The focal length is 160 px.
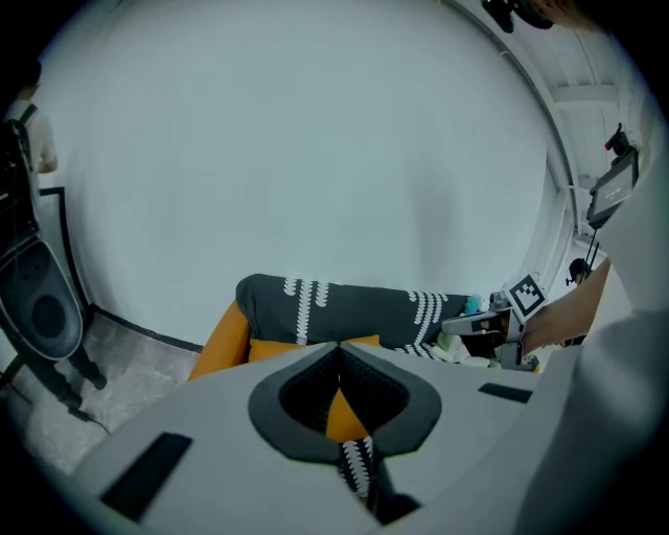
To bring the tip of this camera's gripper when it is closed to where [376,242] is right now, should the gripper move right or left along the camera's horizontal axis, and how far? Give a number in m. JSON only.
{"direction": "right", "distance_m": 0.162}

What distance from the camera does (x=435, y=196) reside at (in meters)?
0.60

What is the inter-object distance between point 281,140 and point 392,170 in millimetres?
419

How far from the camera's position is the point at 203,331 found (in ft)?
2.09

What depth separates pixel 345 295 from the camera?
648mm

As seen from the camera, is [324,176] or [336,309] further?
[336,309]

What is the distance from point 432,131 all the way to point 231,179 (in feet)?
2.69

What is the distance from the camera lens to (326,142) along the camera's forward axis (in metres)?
0.47

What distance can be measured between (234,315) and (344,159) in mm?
691

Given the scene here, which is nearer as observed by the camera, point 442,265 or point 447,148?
point 447,148

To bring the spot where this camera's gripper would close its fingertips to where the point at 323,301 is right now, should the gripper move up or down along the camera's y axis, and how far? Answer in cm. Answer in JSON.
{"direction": "down", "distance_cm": 8.7}

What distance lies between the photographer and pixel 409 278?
2.403ft

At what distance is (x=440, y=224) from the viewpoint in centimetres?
65.5

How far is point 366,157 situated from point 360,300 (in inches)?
22.35

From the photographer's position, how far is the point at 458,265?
765 millimetres

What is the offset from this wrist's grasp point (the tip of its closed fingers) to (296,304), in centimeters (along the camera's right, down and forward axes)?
(-16.1, 9.5, 48.5)

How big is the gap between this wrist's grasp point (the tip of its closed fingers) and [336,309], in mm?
539

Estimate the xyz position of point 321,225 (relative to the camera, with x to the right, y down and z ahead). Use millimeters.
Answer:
(-54, -155, 576)

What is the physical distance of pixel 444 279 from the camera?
78.2 cm

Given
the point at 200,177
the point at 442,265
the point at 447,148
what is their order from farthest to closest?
the point at 442,265 → the point at 447,148 → the point at 200,177

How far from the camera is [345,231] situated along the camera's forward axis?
600 millimetres

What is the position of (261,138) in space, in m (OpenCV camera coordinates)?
(-0.251, -0.436, 0.420)

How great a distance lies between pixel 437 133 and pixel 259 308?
3.414 feet

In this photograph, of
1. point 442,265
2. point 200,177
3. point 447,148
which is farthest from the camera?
point 442,265

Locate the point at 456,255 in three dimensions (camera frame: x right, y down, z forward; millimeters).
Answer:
(655, -60, 737)

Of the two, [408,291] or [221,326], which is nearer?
[221,326]

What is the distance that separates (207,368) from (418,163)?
3.282 feet
